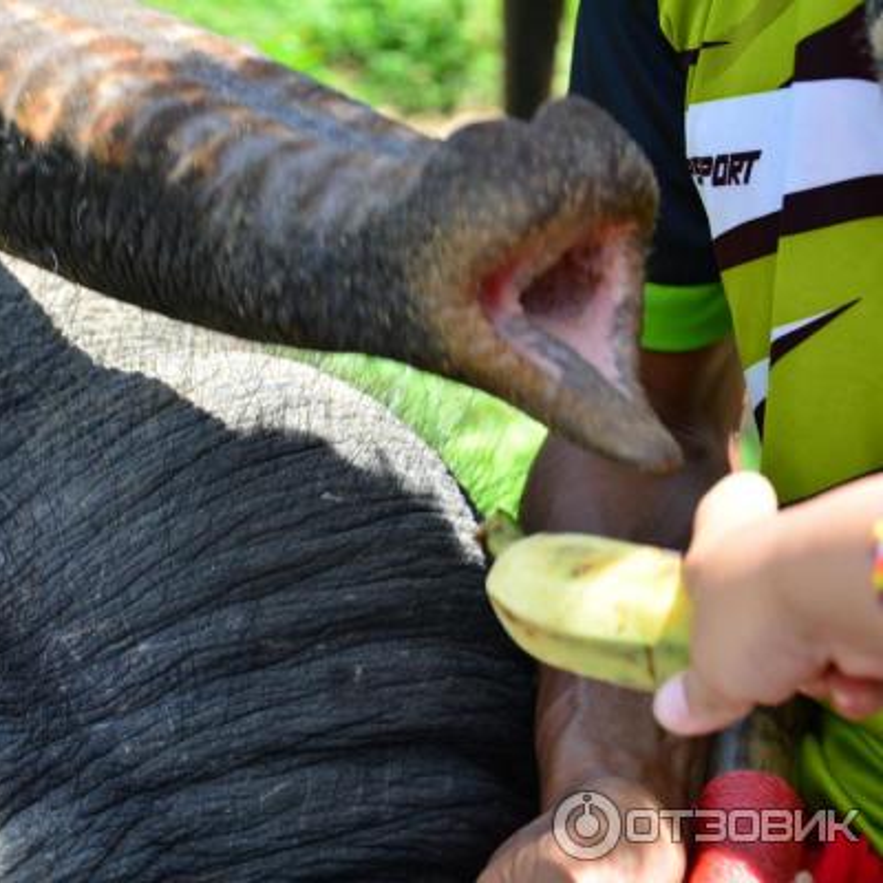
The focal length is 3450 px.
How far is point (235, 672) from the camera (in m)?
1.732
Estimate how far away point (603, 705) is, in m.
1.813
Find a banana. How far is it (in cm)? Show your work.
Pixel: (590, 603)
Edge pixels: (484, 537), (687, 647)
Apparent span = √((687 − 484)² + (647 − 537)²) = 231 px
Physical span ≈ 10.0 cm
Distance from the camera = focal length × physical span ÷ apparent span = 3450 × 10.0 ÷ 231 = 149.4 cm
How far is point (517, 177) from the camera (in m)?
1.393
